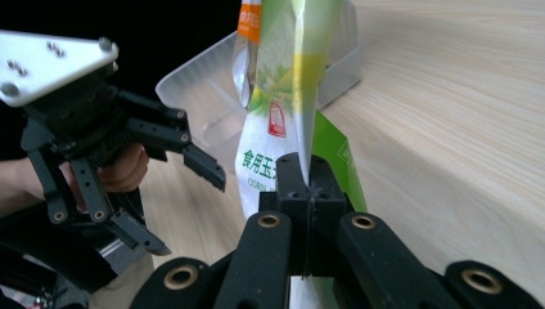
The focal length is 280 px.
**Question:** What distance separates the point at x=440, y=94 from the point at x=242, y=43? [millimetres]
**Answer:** 243 millimetres

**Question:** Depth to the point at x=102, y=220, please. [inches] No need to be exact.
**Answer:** 7 inches

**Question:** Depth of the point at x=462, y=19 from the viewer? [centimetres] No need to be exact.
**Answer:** 37 centimetres

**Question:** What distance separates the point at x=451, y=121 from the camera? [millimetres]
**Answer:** 268 millimetres

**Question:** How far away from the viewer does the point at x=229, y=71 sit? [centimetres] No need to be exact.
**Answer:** 40 centimetres

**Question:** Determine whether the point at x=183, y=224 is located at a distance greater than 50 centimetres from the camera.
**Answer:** nope

